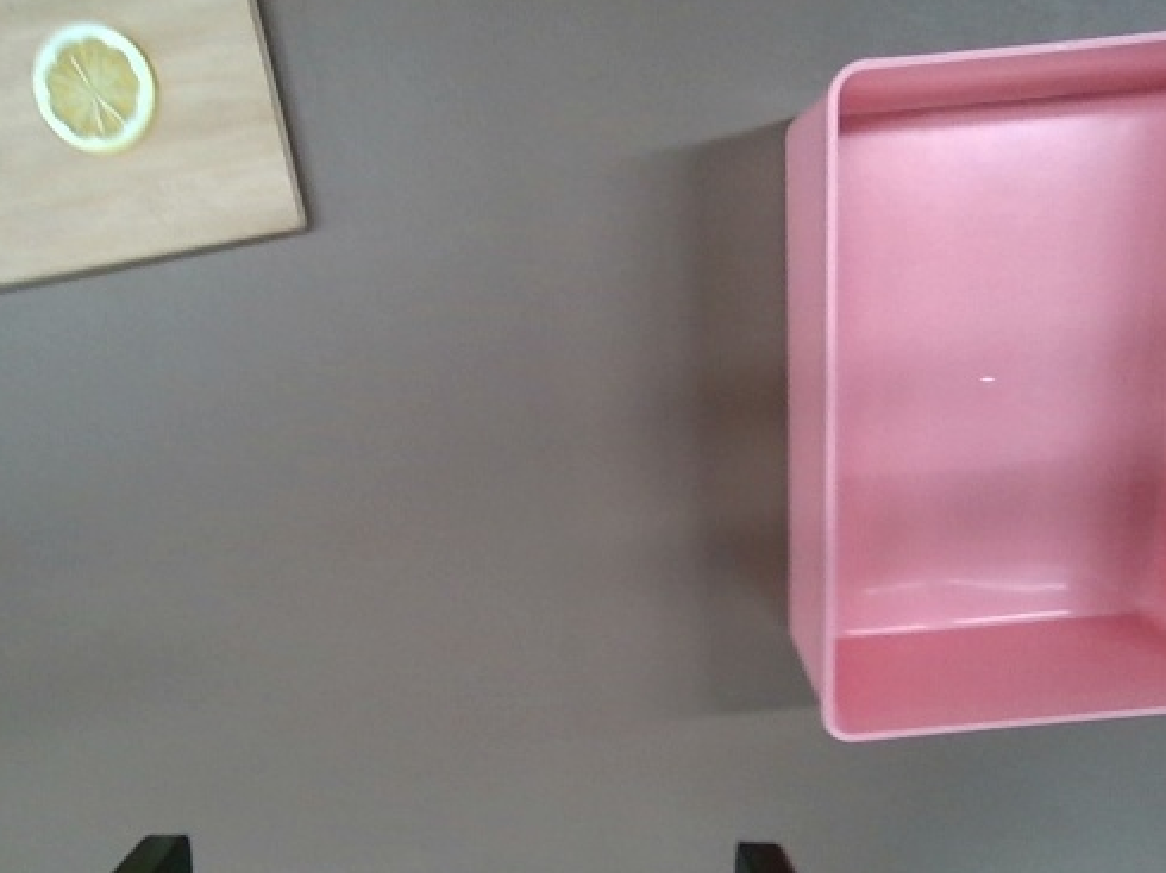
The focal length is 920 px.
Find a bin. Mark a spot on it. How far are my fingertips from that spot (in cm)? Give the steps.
Where the fingertips would meet: pixel (471, 859), depth ≈ 16.4 cm
Bin: pixel (1002, 424), depth ≈ 52.7 cm
Ahead = object depth − fingertip depth = 52.7 − 16.4 = 36.3 cm
Right of the fingertips ≈ 28.2 cm
Down from the fingertips ≈ -11.7 cm
Total distance = √(ahead² + right² + down²) = √(36.3² + 28.2² + (-11.7)²) = 47.4 cm
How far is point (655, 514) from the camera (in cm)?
54.2
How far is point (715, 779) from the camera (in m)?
0.595
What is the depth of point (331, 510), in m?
0.538
